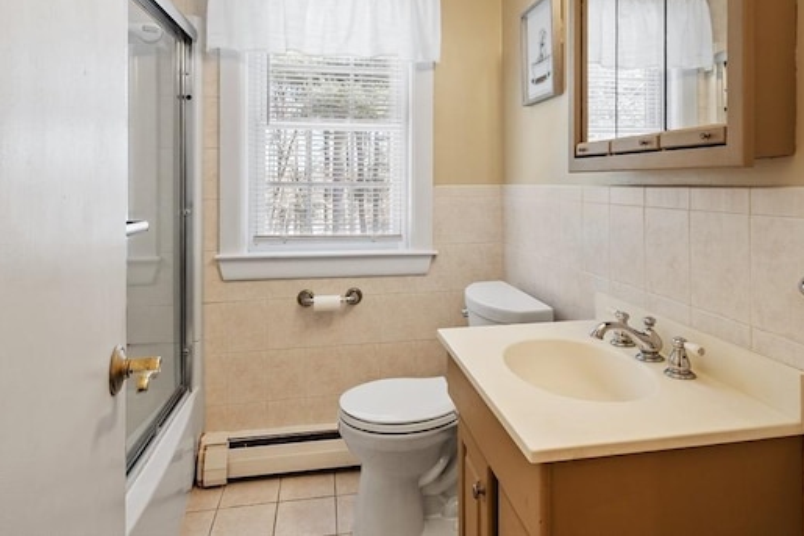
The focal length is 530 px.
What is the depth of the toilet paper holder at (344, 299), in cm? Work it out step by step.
Endpoints: (296, 299), (362, 296)
Physical span ≈ 29.3 cm
Span in the image = √((362 − 296)² + (299 − 296)²) = 66 px
Distance from the camera = focal length × physical span ÷ span in the image = 530 × 29.3 ÷ 66 = 235.3 cm
